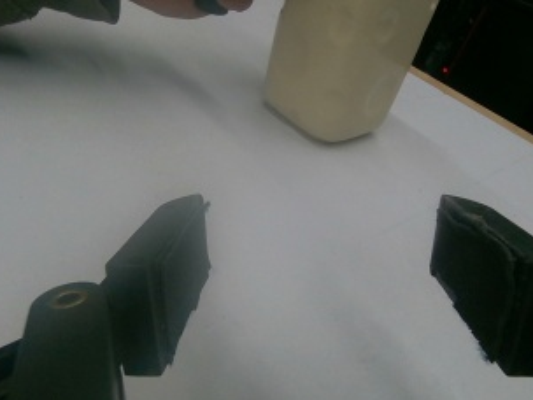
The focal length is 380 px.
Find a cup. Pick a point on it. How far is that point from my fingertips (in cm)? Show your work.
Where the fingertips would meet: pixel (320, 232), depth: about 11.2 cm
Cup: pixel (341, 67), depth: about 23.5 cm
Forward = object depth - fingertip depth = 23.5 - 11.2 = 12.3 cm
Right of the fingertips: about 2.2 cm
Down from the fingertips: about -9.4 cm
Total distance = sqrt(forward^2 + right^2 + down^2) = sqrt(12.3^2 + 2.2^2 + (-9.4)^2) = 15.6 cm
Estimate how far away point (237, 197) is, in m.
0.208
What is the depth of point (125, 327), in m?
0.069
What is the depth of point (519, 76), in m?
1.489
